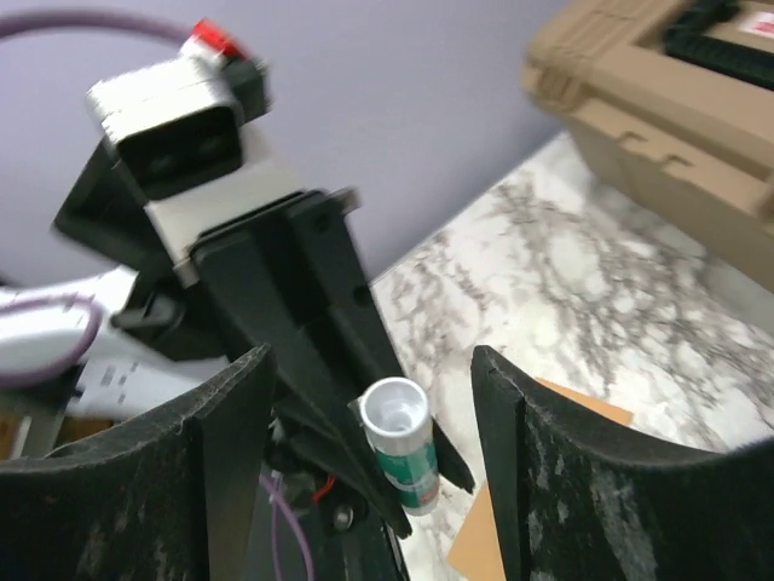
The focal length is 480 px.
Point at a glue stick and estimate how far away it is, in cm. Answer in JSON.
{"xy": [405, 454], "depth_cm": 14.3}
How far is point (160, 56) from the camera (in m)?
0.539
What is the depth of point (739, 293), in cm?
45.8
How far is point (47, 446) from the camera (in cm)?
233.4
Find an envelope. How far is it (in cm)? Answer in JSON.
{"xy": [474, 546], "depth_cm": 48.7}
